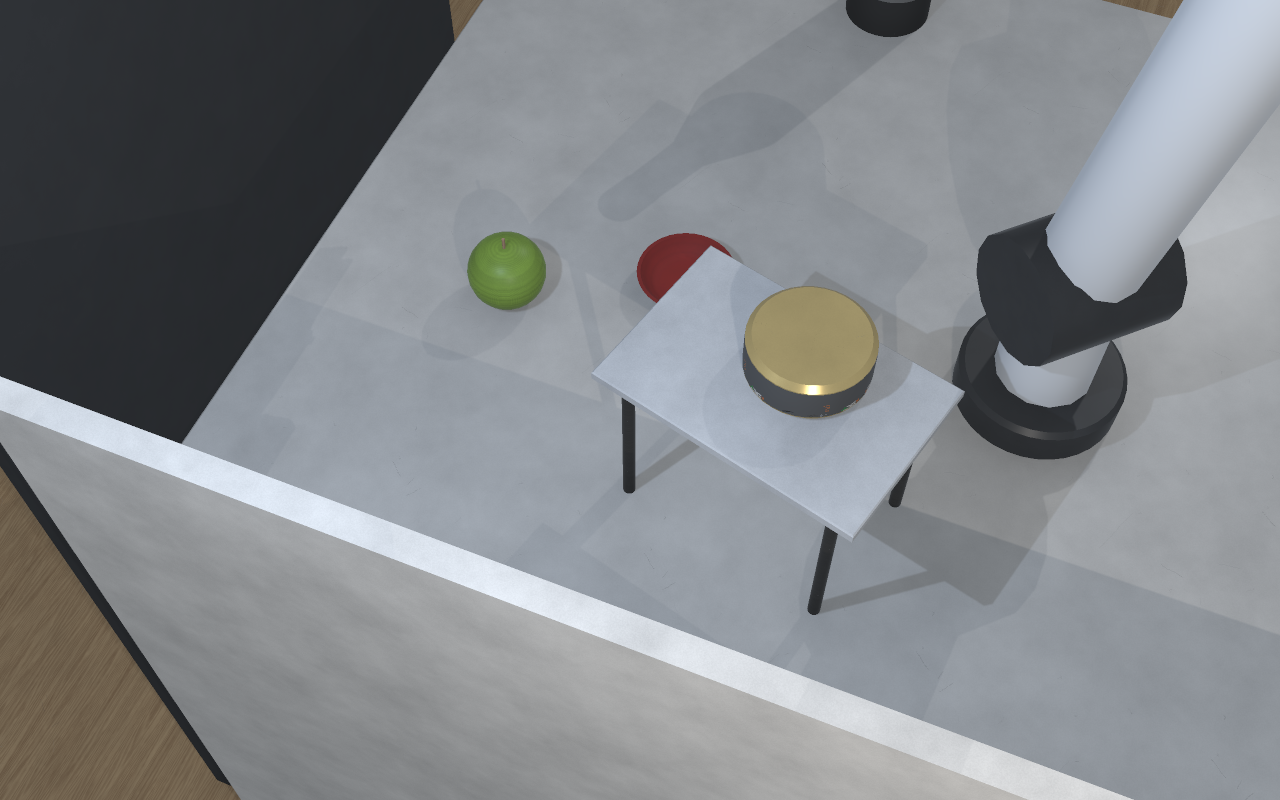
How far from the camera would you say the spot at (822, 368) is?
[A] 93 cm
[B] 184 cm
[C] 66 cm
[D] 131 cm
[A]
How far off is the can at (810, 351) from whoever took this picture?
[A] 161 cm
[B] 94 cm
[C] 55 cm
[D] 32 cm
[B]
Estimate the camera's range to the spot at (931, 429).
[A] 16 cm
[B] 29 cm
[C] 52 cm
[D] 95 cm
[D]
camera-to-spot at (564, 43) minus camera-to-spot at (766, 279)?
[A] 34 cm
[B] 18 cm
[A]
